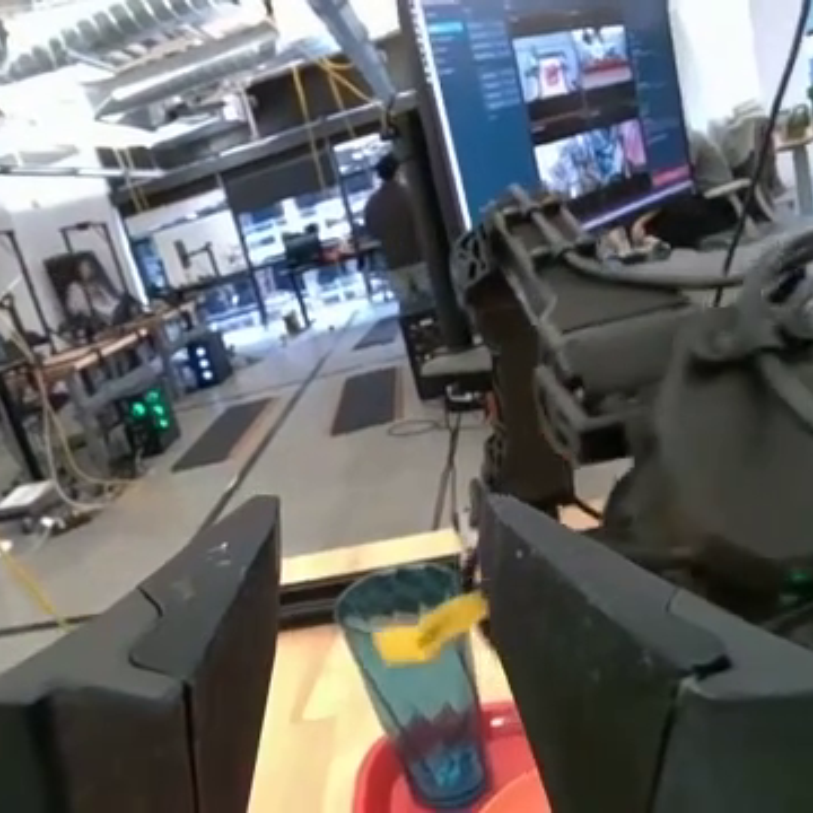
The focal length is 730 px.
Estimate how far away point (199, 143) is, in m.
6.211
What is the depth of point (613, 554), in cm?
8.4
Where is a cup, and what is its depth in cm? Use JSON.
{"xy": [423, 692], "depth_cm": 49.4}
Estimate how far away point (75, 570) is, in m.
3.646
